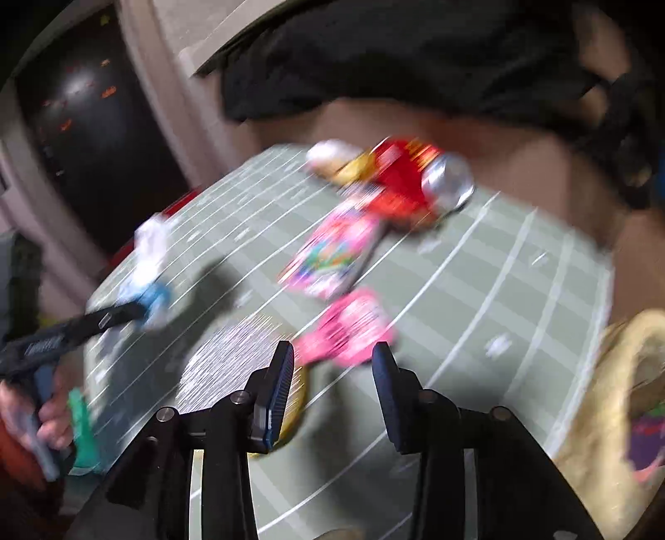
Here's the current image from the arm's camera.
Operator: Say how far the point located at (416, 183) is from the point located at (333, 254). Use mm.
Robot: 116 mm
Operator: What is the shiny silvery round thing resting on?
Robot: It is resting on the green checked tabletop.
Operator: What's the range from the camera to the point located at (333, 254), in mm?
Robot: 199 mm
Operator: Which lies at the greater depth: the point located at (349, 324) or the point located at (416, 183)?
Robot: the point located at (416, 183)
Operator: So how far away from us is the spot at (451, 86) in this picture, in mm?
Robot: 160 mm
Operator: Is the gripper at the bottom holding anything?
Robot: No, its jaws look open and empty.
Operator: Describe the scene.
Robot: A green table with white lines holds a colourful packet, a bright pink item, a shiny round silvery item and a cluster of red, gold and silver things near the far edge. Black gripper jaws reach in from the bottom, and a hand with another black device is at the left. A large black cloth or bag lies behind the table, and a pale tan container is at the right.
